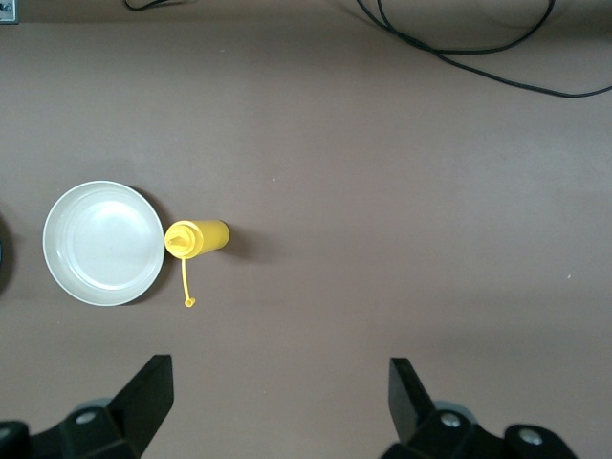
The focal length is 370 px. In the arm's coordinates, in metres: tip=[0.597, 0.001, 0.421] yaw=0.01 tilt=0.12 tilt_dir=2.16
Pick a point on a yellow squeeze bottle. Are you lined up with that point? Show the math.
Yellow squeeze bottle: pixel (187, 239)
Where the gripper would land: (316, 263)
Gap right in the image ~ -0.149 m
Gap up in the image ~ 0.045 m
Image right, in the arm's axes = (cos(yaw), sin(yaw)) = (cos(0.01), sin(0.01)) = (1.000, 0.010)
Image up, in the arm's axes = (-sin(yaw), cos(yaw)) = (-0.010, 1.000)
Move = gap right * image right + gap up * image up = -0.149 * (1.000, 0.010) + 0.045 * (-0.010, 1.000) = (-0.149, 0.044) m
Target = tip + move = (0.597, 0.001) + (-0.149, 0.044) = (0.448, 0.045) m
Distance to move = sqrt((-0.149)**2 + 0.044**2) = 0.155 m
Lined up (within 0.02 m)? 0.155 >= 0.02, so no
